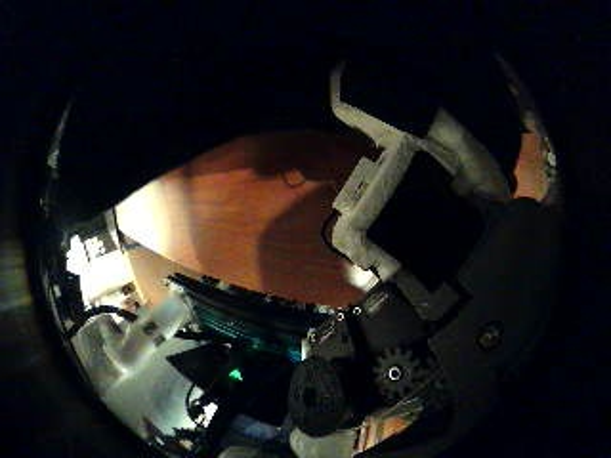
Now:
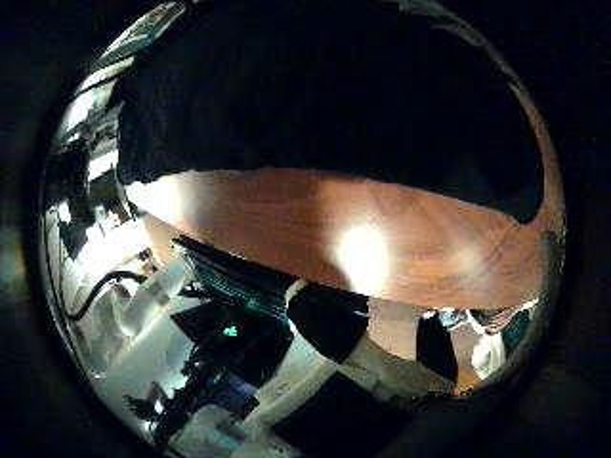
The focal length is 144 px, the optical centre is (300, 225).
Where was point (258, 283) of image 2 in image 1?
[263, 320]
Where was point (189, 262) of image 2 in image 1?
[187, 302]
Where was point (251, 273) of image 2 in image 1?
[257, 312]
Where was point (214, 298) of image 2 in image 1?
[212, 340]
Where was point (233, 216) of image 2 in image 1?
[259, 255]
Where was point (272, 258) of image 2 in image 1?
[297, 292]
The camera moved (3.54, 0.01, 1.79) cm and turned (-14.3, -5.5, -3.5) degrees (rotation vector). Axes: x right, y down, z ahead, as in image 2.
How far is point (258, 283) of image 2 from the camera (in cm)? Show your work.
Same point in image 1: (263, 320)
Lens distortion: too large to triangulate
Depth ≈ 27.4 cm
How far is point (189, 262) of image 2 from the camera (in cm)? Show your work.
Same point in image 1: (187, 302)
Lens distortion: too large to triangulate
Depth ≈ 36.7 cm
